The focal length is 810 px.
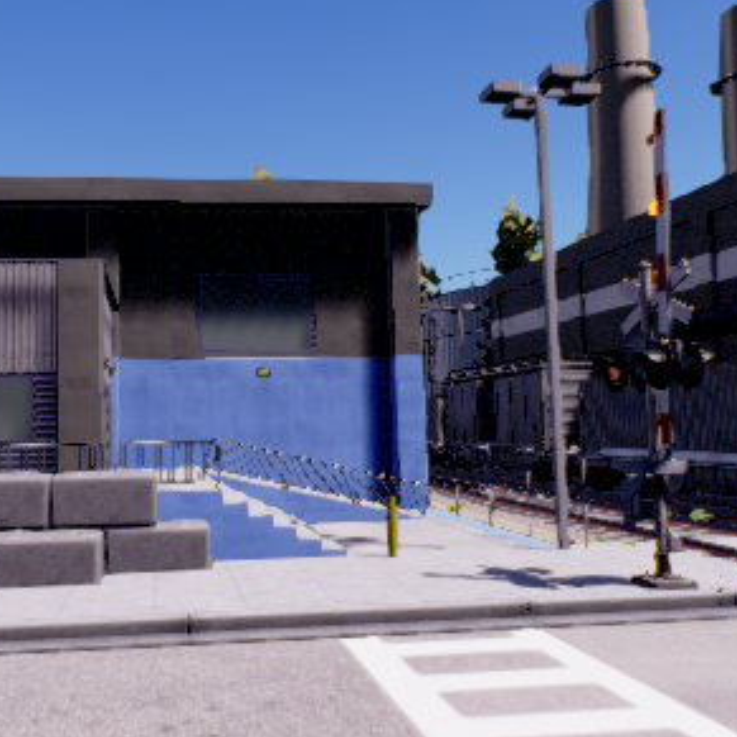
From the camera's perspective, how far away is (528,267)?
44.5 m

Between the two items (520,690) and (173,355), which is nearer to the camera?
(520,690)

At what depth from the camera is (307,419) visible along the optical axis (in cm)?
2687

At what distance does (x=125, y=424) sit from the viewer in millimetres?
25274

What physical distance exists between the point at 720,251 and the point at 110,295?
2147 centimetres

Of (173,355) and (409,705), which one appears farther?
(173,355)

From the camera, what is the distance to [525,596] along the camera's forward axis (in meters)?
13.0

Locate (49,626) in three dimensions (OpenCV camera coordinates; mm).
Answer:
(-4438, 3572, 10695)

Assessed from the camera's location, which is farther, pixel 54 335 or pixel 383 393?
pixel 383 393

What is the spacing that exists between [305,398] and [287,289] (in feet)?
12.2

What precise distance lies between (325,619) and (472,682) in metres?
2.81

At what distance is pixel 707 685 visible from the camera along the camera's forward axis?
382 inches

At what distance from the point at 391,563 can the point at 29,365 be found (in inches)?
345

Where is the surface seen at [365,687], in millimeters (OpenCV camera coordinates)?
(-98, 3578, 9256)

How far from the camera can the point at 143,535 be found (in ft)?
48.4

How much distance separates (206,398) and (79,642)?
15.7m

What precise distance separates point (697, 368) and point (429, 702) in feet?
23.7

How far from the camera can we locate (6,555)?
13162mm

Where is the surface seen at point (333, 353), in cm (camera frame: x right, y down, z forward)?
(-136, -51, 2724)

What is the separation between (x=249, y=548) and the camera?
16234mm

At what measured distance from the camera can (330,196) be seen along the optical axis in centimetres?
2659

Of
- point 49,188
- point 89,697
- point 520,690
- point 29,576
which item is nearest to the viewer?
point 89,697

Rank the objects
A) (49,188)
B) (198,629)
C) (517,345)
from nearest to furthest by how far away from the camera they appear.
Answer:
(198,629)
(49,188)
(517,345)
